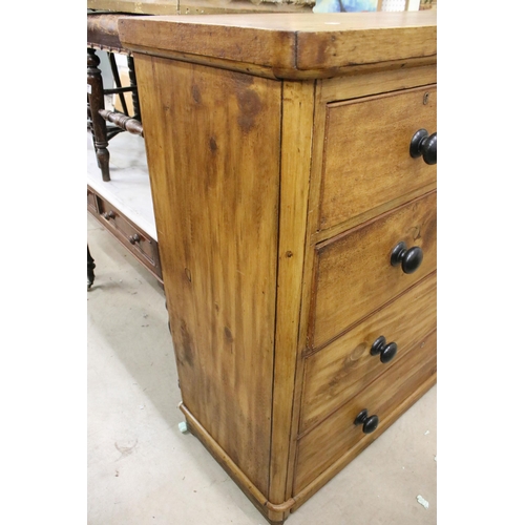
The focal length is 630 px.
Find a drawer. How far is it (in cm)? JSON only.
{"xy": [356, 355], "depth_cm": 149.9}
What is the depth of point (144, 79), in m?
1.323
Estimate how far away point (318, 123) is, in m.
1.051
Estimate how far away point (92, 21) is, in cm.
193.0
